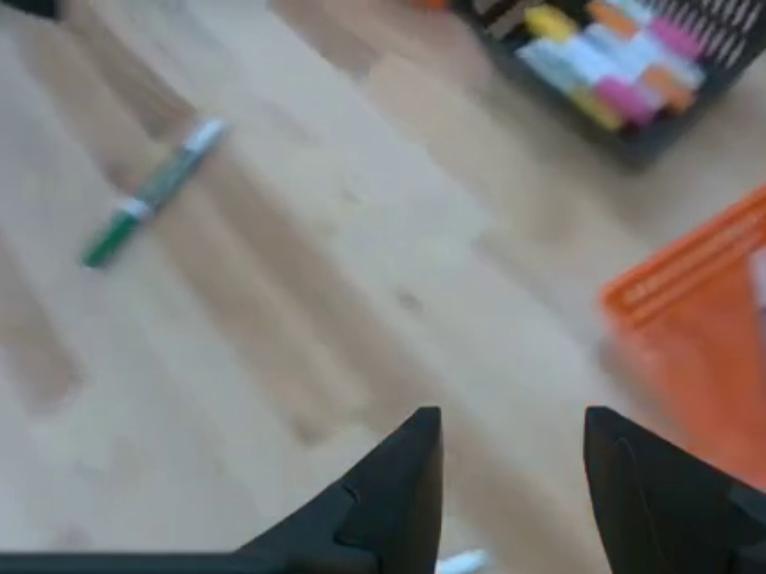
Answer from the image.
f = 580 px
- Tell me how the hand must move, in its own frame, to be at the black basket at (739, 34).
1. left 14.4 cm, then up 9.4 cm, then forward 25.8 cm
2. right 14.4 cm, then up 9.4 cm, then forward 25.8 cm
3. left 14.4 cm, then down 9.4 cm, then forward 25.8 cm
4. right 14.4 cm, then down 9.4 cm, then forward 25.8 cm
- 2
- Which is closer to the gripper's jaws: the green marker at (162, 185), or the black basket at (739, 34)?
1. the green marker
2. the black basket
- 2
